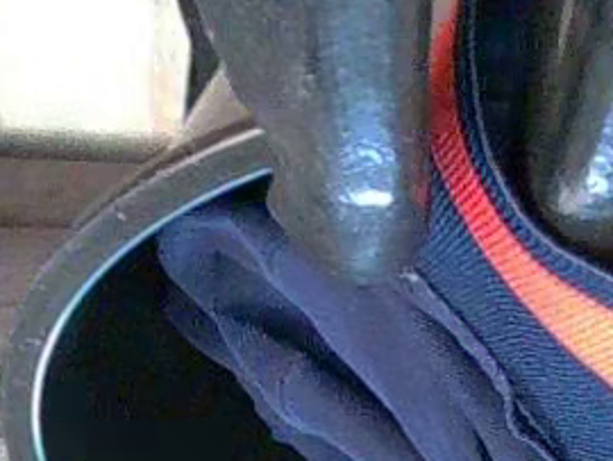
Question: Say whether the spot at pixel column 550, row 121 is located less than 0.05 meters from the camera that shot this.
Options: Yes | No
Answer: No

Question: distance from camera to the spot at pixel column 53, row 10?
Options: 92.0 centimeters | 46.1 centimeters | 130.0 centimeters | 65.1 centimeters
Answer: 92.0 centimeters

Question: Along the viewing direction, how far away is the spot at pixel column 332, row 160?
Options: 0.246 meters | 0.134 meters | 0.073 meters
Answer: 0.073 meters

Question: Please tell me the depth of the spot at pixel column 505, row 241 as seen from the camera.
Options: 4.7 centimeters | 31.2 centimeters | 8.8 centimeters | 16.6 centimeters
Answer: 8.8 centimeters

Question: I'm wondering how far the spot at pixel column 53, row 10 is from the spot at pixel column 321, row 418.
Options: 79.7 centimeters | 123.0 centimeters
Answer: 79.7 centimeters

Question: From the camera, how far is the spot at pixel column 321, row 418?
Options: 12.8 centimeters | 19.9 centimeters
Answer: 19.9 centimeters

